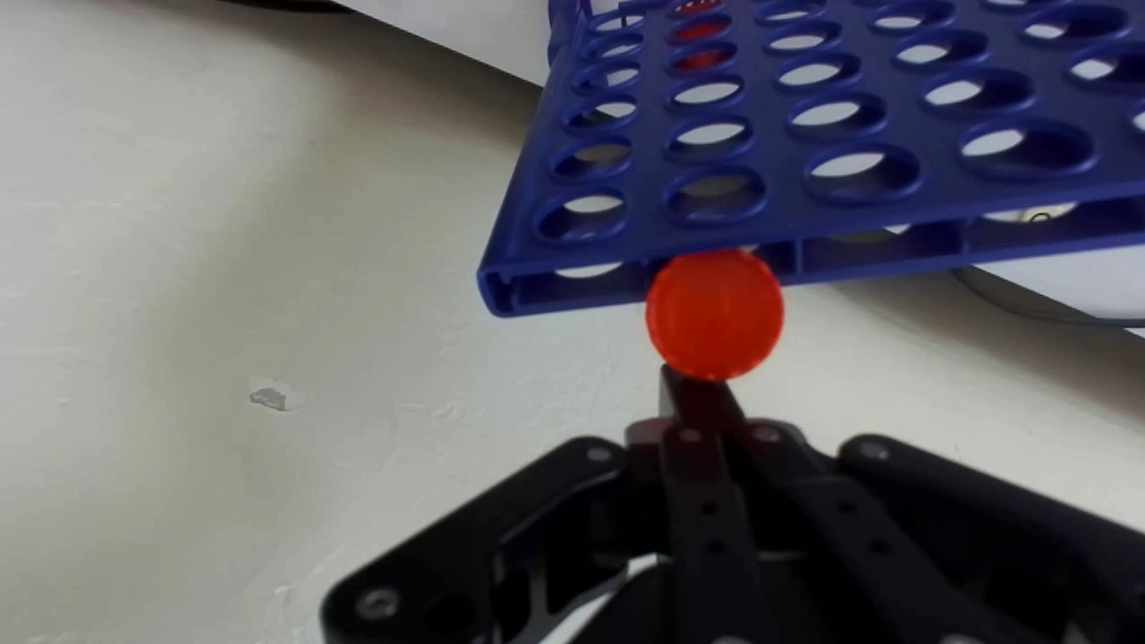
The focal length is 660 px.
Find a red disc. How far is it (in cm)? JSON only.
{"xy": [713, 316], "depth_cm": 15.2}
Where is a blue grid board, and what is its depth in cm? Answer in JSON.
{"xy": [749, 190], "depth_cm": 16.7}
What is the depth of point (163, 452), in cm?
22.4
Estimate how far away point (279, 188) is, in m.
0.33
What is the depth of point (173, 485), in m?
0.22
